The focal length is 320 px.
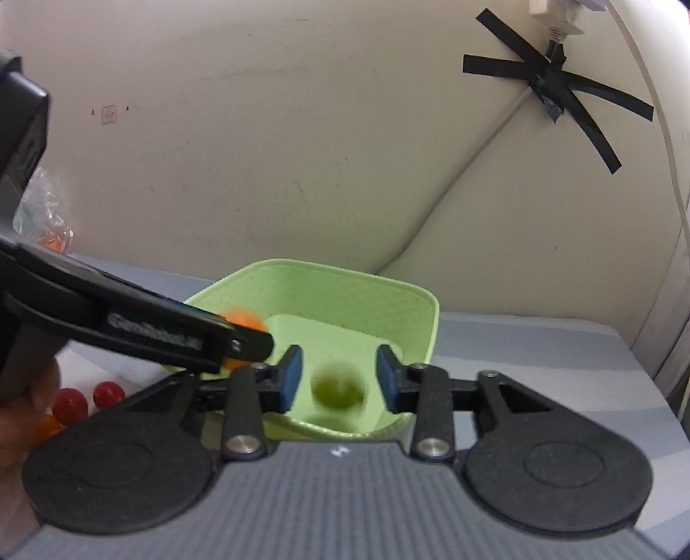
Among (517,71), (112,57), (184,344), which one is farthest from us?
(112,57)

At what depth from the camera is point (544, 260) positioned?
0.302 meters

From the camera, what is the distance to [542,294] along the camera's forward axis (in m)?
0.318

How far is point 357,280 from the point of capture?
0.297 meters

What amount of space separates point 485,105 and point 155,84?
0.373 meters

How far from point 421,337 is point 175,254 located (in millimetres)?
331

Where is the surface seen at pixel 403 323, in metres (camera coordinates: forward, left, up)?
(0.276, -0.060, -0.042)

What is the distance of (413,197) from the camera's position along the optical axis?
1.004ft

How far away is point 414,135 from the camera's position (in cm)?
27.9

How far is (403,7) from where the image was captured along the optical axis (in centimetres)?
22.0

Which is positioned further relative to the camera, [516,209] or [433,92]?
[516,209]

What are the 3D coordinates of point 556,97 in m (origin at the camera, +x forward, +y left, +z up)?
(0.218, -0.213, 0.172)

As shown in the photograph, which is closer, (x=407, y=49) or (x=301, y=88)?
(x=407, y=49)

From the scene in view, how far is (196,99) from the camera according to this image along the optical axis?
0.299 meters

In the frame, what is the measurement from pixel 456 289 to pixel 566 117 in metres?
0.226

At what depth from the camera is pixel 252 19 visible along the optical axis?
0.247 meters

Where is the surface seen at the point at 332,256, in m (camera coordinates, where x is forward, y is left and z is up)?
(0.353, 0.004, 0.022)

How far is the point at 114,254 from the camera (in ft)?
1.376

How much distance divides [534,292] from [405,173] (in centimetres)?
20.2

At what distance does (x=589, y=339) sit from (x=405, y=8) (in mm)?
403

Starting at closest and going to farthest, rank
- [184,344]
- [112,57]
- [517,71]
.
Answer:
[184,344] → [517,71] → [112,57]

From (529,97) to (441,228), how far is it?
16.7 cm

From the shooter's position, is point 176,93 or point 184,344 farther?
point 176,93
